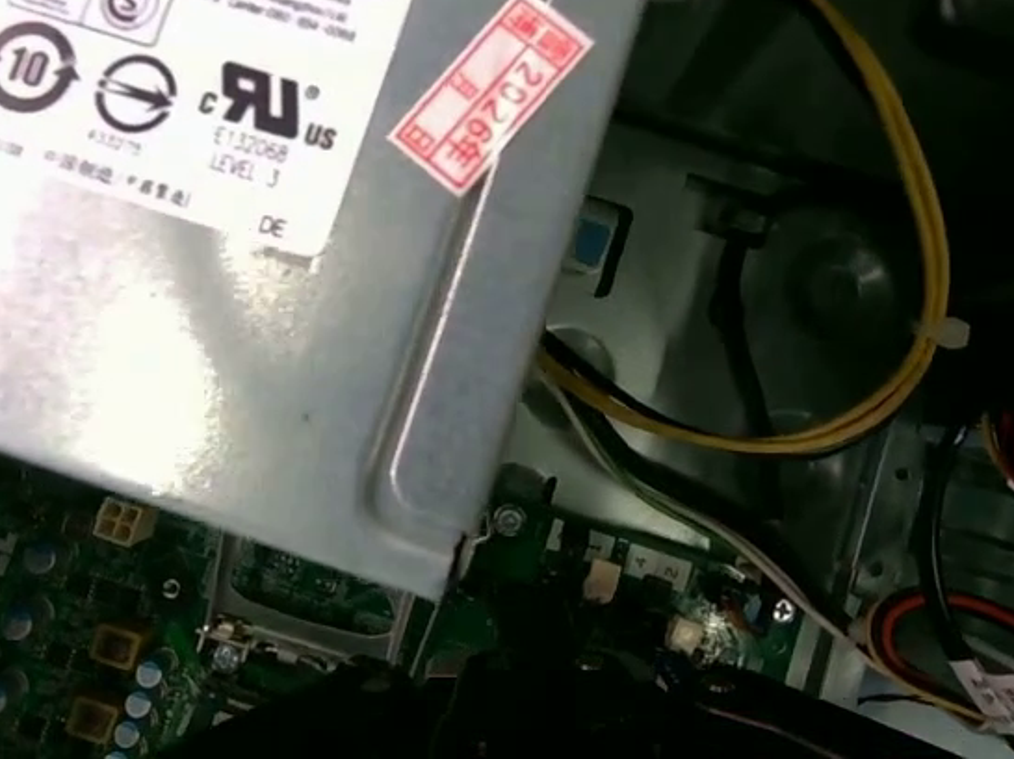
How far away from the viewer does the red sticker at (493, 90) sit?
5.3 centimeters.

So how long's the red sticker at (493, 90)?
1.5 centimeters.

